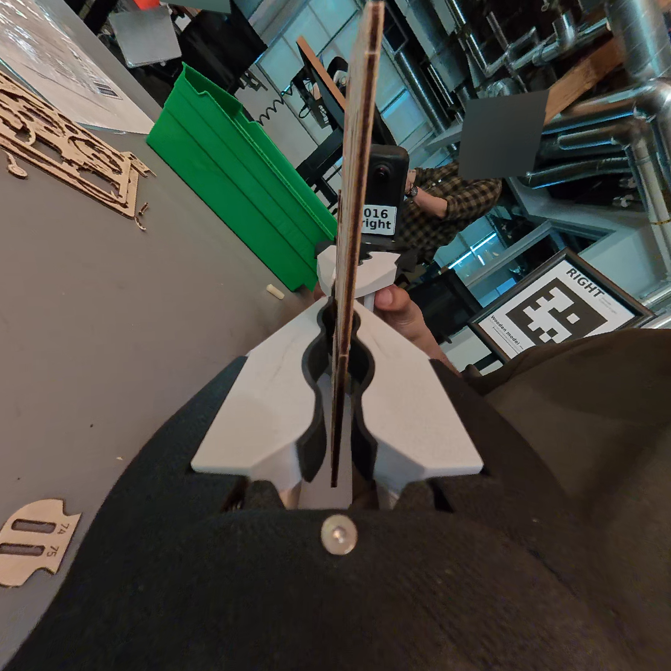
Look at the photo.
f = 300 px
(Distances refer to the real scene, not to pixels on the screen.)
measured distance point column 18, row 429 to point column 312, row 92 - 76.6 in
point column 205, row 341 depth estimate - 10.1 in
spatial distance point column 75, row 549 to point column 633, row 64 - 125.5 in
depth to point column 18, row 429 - 5.3 in
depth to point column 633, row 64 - 71.7 in
